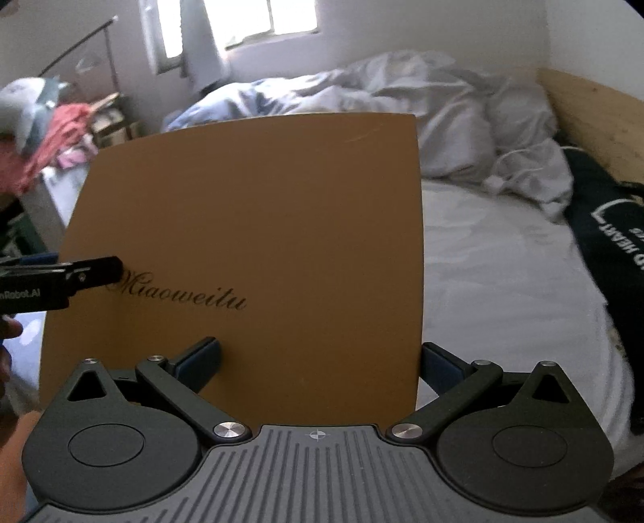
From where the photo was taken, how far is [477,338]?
1.356ft

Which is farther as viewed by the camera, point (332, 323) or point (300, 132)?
point (300, 132)

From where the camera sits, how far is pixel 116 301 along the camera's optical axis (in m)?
0.15

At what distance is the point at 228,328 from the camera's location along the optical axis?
140 mm

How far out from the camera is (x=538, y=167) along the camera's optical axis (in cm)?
68.6

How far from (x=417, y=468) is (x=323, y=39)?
4.840ft

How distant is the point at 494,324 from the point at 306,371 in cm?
41.6

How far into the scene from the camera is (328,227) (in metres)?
0.15

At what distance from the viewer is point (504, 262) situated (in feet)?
1.73

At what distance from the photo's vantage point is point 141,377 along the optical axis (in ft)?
0.24

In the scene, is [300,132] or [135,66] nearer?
[300,132]

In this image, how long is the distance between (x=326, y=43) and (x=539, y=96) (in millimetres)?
937

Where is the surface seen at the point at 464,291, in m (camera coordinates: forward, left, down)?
(0.490, -0.252, 0.034)

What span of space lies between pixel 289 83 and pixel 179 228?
1225 mm

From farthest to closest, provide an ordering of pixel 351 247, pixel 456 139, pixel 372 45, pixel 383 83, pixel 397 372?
pixel 372 45, pixel 383 83, pixel 456 139, pixel 351 247, pixel 397 372

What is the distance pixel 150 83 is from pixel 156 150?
162.8 centimetres

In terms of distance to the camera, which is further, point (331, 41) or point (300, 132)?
point (331, 41)

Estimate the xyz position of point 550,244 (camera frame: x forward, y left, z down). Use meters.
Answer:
(0.552, -0.534, -0.063)

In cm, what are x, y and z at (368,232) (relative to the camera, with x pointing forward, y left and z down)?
(14.6, -2.3, -1.9)

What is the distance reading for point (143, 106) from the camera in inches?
51.72

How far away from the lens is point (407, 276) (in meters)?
0.14

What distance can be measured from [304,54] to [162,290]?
138.9 centimetres

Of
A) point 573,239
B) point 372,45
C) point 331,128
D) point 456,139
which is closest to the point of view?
point 331,128
